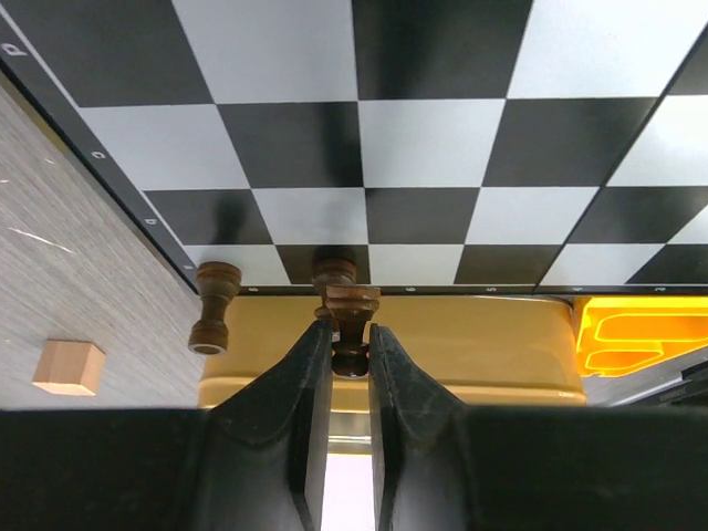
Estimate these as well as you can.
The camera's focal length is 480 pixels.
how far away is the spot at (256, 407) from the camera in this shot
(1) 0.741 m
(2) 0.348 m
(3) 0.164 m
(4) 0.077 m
(4) 0.077 m
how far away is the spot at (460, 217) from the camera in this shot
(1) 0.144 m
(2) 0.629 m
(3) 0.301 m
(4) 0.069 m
(1) 0.144 m
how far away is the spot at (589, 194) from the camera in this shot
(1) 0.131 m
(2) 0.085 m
(1) 0.131 m
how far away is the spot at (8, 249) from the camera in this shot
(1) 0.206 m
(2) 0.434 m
(1) 0.206 m
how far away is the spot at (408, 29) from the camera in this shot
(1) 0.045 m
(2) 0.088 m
(2) 0.088 m
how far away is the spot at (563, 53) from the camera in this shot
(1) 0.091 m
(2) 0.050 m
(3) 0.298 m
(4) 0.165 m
(1) 0.091 m
